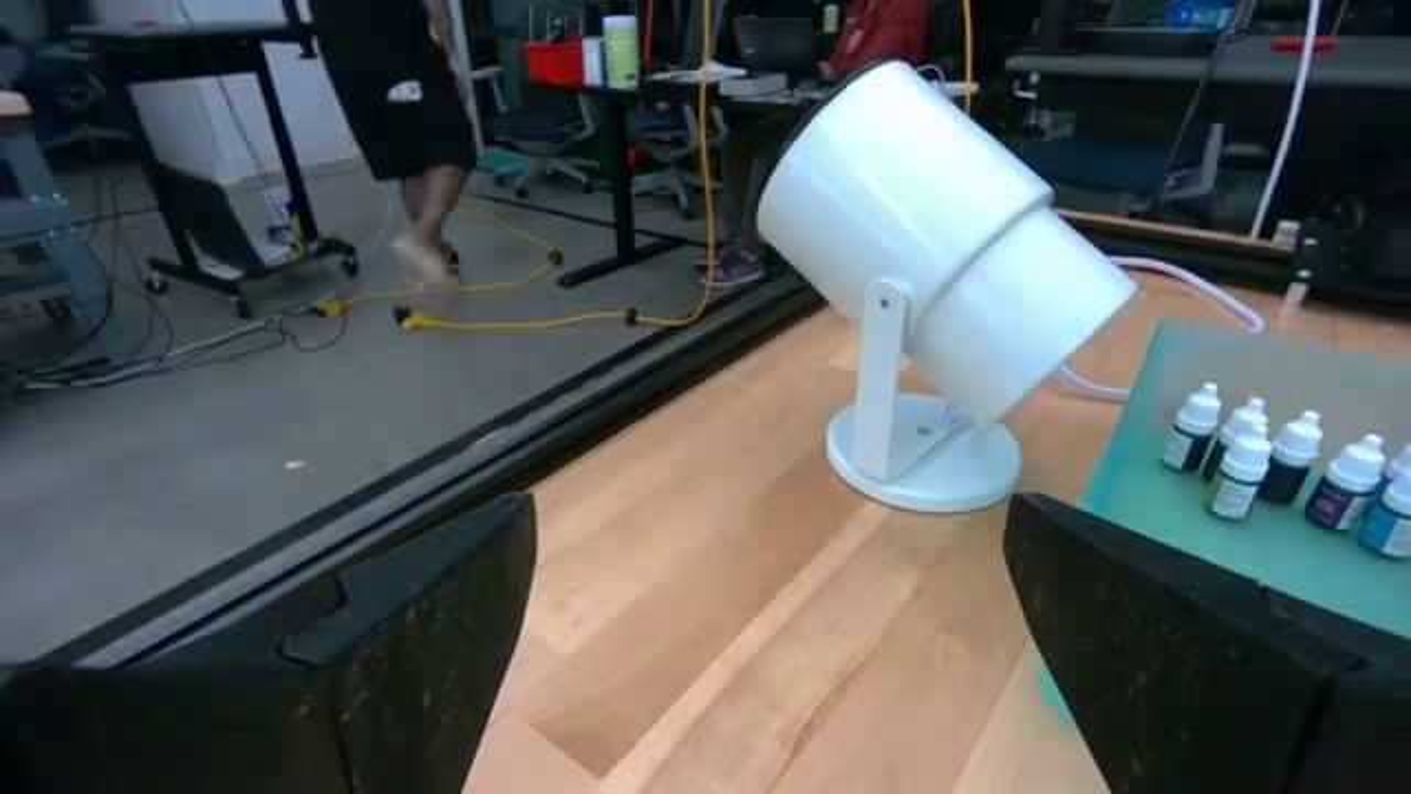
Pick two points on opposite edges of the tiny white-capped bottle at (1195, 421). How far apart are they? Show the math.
Actual size ≈ 4.7 cm
Opposite edges: (1178, 468), (1209, 385)
Apparent size = √((1209 − 1178)² + (468 − 385)²) = 89 px
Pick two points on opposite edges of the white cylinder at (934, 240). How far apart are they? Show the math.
Actual size ≈ 14.8 cm
Opposite edges: (802, 126), (1066, 354)
Apparent size = √((1066 − 802)² + (354 − 126)²) = 349 px
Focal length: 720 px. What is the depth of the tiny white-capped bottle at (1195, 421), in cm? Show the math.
Depth = focal length × actual size ÷ apparent size = 720 × 4.7 ÷ 89 = 38.0 cm
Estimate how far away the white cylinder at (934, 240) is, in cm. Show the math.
Depth = focal length × actual size ÷ apparent size = 720 × 14.8 ÷ 349 = 30.5 cm
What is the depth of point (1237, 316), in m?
0.576
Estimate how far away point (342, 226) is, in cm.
303.1
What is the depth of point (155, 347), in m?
2.074
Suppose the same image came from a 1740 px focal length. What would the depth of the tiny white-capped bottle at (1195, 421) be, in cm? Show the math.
Depth = focal length × actual size ÷ apparent size = 1740 × 4.7 ÷ 89 = 91.9 cm
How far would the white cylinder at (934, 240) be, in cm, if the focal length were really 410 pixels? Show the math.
Depth = focal length × actual size ÷ apparent size = 410 × 14.8 ÷ 349 = 17.4 cm
